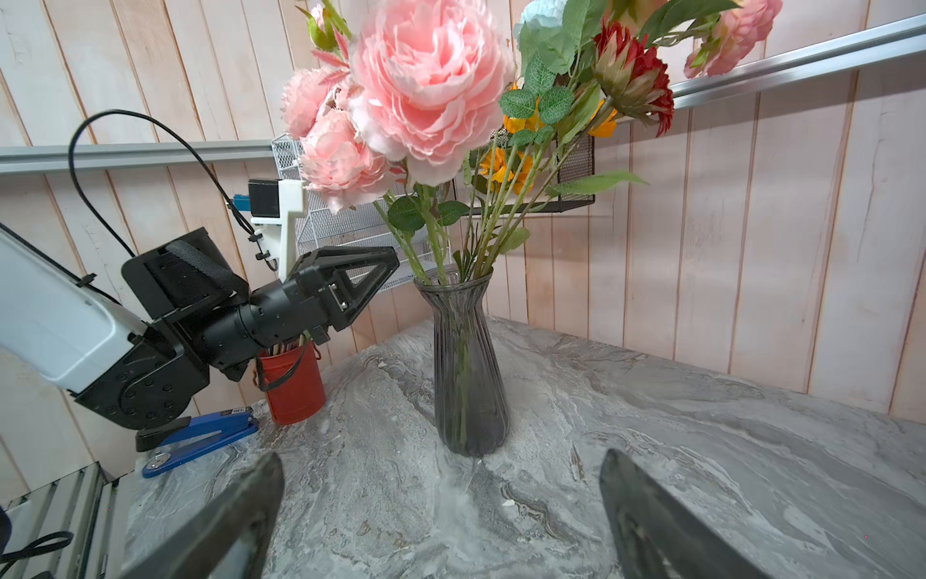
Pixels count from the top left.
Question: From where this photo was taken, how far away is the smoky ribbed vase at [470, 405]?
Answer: approximately 39.3 cm

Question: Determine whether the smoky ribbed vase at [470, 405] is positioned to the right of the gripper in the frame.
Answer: yes

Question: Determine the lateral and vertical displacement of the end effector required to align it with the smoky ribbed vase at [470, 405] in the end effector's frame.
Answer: right 3.0 cm and down 20.9 cm

